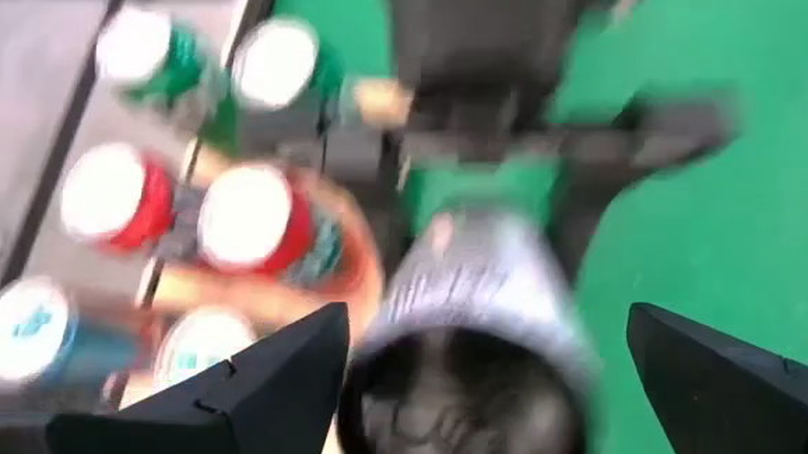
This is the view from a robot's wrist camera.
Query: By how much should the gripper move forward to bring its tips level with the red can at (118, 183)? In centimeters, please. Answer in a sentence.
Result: Only counting the approach direction, the red can at (118, 183) is forward of the fingertip plane by 18.4 centimeters.
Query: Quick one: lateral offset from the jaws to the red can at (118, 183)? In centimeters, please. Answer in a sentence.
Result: The lateral offset of the red can at (118, 183) from the gripper fingertips is 22.1 centimeters left.
